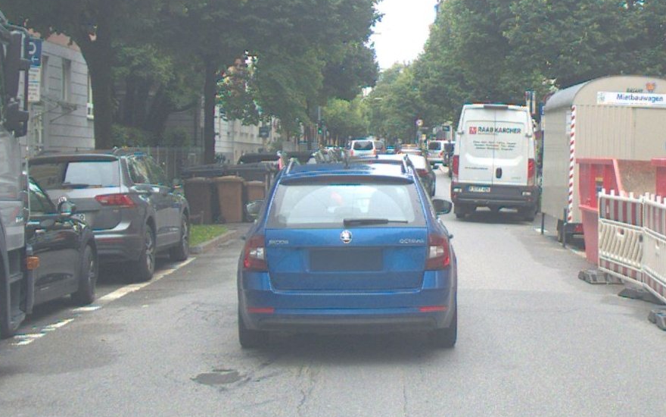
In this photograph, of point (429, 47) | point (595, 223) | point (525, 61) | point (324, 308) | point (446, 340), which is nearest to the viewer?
point (324, 308)

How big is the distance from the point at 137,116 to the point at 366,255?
43949mm

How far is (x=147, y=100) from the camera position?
51786mm

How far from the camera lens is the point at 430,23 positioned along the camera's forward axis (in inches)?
2868

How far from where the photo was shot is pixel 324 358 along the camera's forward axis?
9285 millimetres

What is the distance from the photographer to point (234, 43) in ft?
98.5

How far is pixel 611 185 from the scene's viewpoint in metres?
17.1

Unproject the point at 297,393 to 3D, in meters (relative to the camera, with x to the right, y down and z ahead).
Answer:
(-0.22, 1.13, 7.93)

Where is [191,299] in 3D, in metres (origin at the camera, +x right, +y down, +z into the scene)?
(-1.51, 0.92, 13.14)

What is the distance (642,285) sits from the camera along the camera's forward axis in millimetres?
13695

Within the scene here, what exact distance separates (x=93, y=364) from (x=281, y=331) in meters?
1.49

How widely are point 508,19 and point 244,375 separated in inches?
1037

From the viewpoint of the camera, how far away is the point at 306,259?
8819 millimetres

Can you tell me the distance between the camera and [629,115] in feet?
68.5

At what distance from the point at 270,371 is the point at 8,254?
1986mm

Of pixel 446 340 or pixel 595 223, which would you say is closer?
pixel 446 340

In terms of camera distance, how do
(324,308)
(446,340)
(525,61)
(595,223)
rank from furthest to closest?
1. (525,61)
2. (595,223)
3. (446,340)
4. (324,308)

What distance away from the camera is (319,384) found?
27.2 feet

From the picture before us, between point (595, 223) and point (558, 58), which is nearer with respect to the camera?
point (595, 223)

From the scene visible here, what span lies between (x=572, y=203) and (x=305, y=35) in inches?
446

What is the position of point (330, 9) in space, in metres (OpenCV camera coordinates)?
(-0.06, -4.78, 30.70)

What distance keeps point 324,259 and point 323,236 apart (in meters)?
0.16

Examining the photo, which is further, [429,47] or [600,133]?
[429,47]
